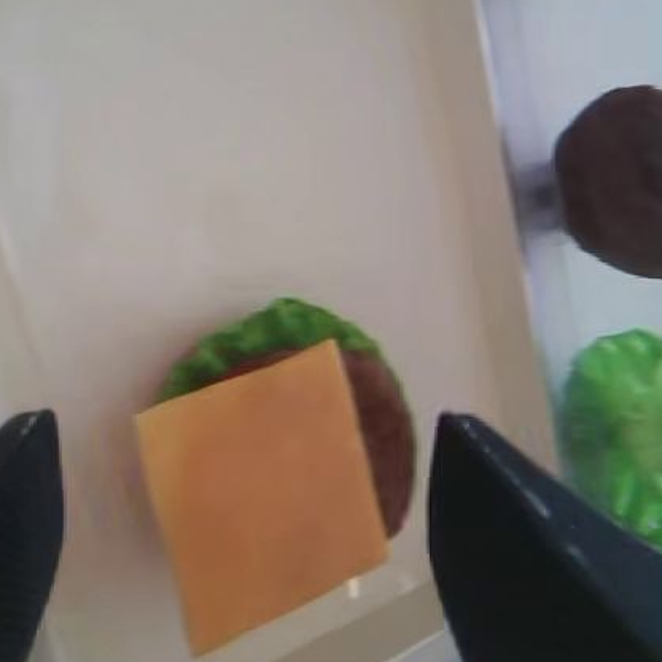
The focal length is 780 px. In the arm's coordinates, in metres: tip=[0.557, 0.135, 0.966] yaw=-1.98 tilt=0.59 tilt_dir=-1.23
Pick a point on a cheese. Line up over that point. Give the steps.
Cheese: pixel (252, 459)
Where the gripper would land: (21, 349)
Gap right in the image ≈ 0.070 m
Gap up in the image ≈ -0.037 m
Image right, in the arm's axes = (cos(yaw), sin(yaw)) = (cos(-1.98), sin(-1.98)) = (-0.398, -0.917)
Image up, in the arm's axes = (-sin(yaw), cos(yaw)) = (0.917, -0.398)
Move = gap right × image right + gap up × image up = 0.070 × (-0.398, -0.917) + (-0.037) × (0.917, -0.398) = (-0.062, -0.049) m
Goal = tip + move = (0.557, 0.135) + (-0.062, -0.049) = (0.495, 0.086) m
Distance to move = √((-0.062)² + (-0.049)²) = 0.079 m
Lined up to begin with (within 0.02 m)? 0.079 ≥ 0.02, so no
